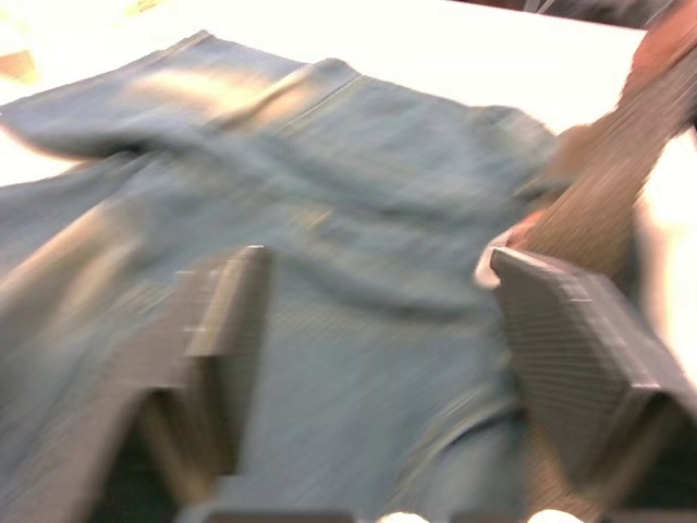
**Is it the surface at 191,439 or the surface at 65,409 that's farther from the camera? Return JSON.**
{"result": "surface at 65,409"}

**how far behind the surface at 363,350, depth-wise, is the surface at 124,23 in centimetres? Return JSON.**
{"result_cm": 30.0}

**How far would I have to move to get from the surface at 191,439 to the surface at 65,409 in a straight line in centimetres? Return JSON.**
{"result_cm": 15.5}

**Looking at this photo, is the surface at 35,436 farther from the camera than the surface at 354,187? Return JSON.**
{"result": false}

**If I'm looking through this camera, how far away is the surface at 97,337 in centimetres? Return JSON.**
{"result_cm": 20.6}

